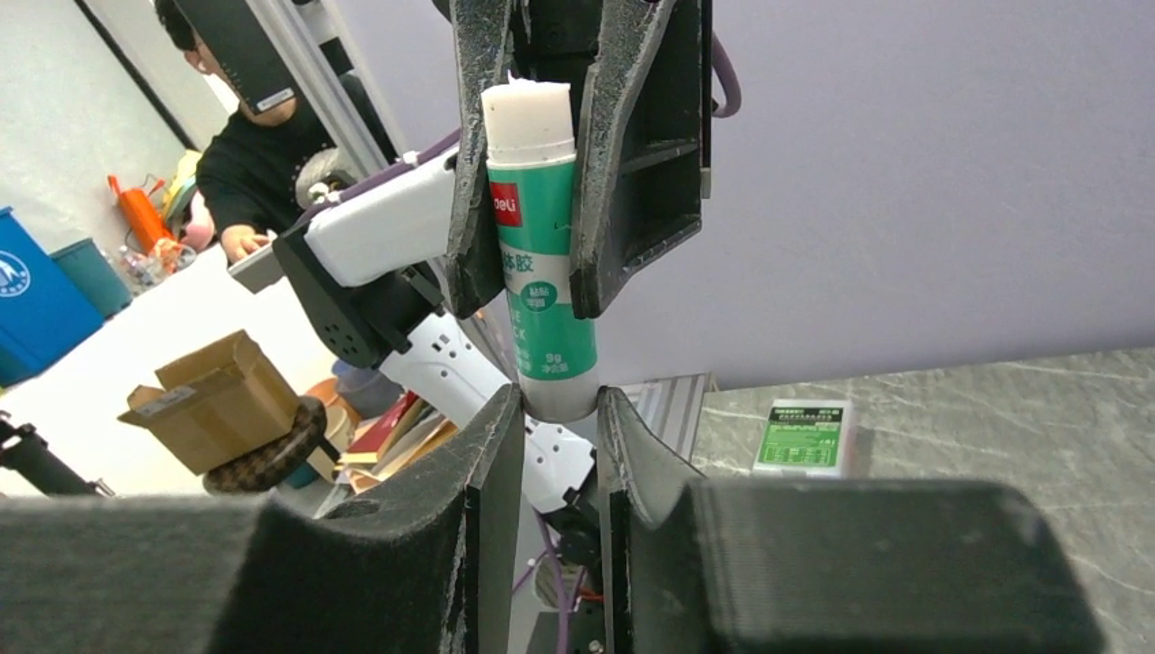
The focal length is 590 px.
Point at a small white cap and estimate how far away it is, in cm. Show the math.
Location: (523, 105)
Opposite edges: (486, 124), (571, 116)
Span in the image = √((571 - 486)² + (124 - 116)²) = 85 px
Actual span ≈ 1.7 cm
Distance = focal length × actual span / span in the image = 590 × 1.7 / 85 = 11.8 cm
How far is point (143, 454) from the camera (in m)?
1.667
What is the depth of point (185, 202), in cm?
264.4
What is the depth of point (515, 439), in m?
0.104
